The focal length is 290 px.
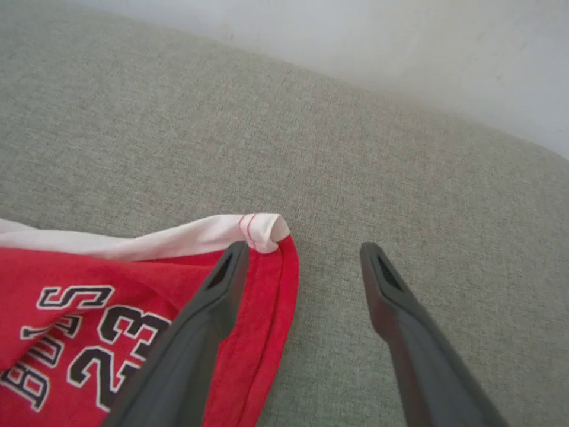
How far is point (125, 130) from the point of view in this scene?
0.200 meters

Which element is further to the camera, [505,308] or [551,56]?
[551,56]

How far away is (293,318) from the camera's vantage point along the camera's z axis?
0.154 meters

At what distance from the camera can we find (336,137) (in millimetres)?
231

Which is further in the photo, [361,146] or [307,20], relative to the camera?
[307,20]

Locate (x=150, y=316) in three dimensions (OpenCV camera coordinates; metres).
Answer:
(-0.059, 0.046, 0.129)

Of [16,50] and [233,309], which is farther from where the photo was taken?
[16,50]

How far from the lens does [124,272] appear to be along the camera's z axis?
13.1 centimetres

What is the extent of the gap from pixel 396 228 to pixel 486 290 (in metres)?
0.073

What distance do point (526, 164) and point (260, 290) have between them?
0.279 m

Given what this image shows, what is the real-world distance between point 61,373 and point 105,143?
0.134m

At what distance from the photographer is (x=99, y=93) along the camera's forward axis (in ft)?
0.703

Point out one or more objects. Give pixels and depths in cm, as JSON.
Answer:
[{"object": "pale smooth wall", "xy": [459, 59], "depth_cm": 31.5}]

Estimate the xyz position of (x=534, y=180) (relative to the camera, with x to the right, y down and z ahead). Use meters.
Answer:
(0.229, -0.031, 0.249)

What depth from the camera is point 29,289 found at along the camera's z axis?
0.396 ft

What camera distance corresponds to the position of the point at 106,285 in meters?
0.128

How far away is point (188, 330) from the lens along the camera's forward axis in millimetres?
76

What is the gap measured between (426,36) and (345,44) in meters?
0.086
